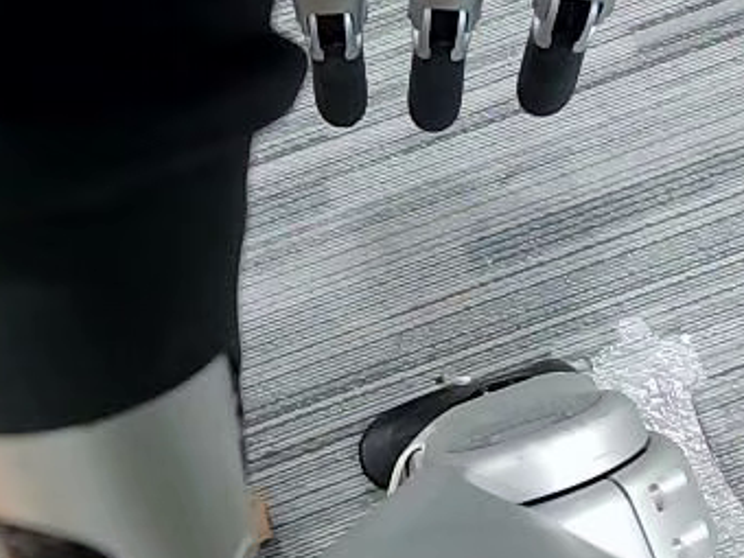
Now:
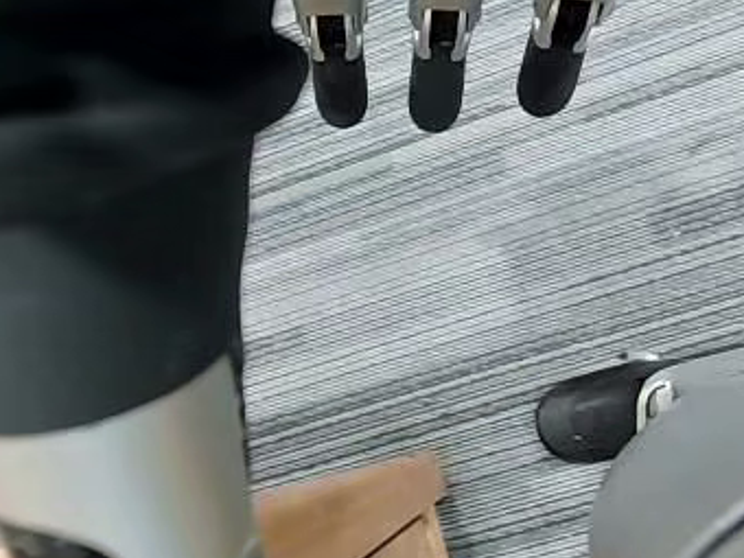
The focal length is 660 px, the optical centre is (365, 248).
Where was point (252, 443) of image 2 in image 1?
hidden
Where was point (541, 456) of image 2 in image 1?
[365, 489]
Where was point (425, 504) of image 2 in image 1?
hidden
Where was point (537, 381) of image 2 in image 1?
[361, 413]
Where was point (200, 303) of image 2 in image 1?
on the gripper
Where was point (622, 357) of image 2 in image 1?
[441, 383]
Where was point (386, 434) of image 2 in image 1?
hidden
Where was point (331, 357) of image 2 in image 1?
hidden
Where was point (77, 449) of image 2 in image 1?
on the gripper
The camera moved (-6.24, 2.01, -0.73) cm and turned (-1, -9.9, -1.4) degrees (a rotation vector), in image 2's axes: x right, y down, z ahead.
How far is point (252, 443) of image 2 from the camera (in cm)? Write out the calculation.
In image 1: hidden, so can't triangulate
Depth by eye ≈ 67.6 cm
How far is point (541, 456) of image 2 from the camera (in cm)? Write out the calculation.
In image 1: (365, 489)
Lens distortion: small
With the camera's turn undone = (365, 489) rotated by (1, 9.9, 1.4) degrees = (474, 481)
Shift in x = 474 - 541 = -67 px
Pixels from centre = 474 - 365 = 109 px
Depth = (focal length × move right - pixels from centre × move ahead) / shift = (660 × (-6.24) - 109 × (-0.73)) / (-67) = (-4118.4 - (-79.57)) / (-67) = -4038.83 / (-67) = 60.3 cm
